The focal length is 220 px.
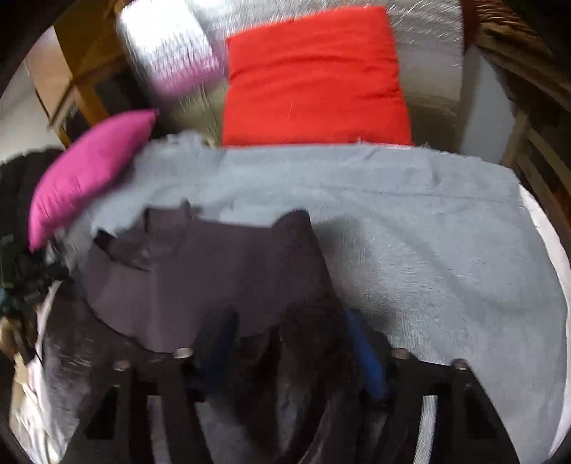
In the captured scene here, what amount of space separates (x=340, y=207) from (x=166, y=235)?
0.21 metres

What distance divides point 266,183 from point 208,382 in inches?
10.30

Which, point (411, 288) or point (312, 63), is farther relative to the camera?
point (312, 63)

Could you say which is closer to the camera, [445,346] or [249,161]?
[445,346]

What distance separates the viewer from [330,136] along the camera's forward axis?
0.35 metres

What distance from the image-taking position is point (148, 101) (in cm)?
55.6

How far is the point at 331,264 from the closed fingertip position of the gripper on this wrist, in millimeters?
86

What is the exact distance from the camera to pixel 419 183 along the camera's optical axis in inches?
9.09

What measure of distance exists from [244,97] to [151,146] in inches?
8.84

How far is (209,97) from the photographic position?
1.850 feet

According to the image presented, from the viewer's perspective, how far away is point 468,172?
221 mm

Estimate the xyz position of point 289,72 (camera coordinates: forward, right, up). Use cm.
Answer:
(33.8, 0.0, 35.5)

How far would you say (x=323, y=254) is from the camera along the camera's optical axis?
21.1 centimetres

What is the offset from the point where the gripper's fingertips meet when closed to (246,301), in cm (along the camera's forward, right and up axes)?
(3.3, -3.3, -0.1)

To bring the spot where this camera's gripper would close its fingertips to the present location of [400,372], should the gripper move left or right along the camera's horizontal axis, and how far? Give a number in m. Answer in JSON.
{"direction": "right", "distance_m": 0.039}

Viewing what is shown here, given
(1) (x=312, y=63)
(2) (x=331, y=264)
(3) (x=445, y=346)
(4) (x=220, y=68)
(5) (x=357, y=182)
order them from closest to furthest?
1. (3) (x=445, y=346)
2. (2) (x=331, y=264)
3. (5) (x=357, y=182)
4. (1) (x=312, y=63)
5. (4) (x=220, y=68)

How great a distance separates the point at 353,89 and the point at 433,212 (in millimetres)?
276

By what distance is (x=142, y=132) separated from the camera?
390 millimetres

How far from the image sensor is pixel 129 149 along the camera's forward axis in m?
0.32

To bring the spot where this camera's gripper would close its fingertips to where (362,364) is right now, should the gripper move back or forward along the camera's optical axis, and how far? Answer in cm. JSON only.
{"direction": "back", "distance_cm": 5.1}

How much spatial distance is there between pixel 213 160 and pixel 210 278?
0.25 meters

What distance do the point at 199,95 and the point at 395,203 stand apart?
69.6 centimetres

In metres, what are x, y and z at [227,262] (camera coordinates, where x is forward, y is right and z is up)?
(0.191, -0.055, -0.010)

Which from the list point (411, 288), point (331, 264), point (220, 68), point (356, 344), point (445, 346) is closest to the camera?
point (356, 344)

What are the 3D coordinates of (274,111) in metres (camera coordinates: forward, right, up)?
(0.365, -0.029, 0.267)

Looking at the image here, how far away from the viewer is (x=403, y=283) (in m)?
0.17
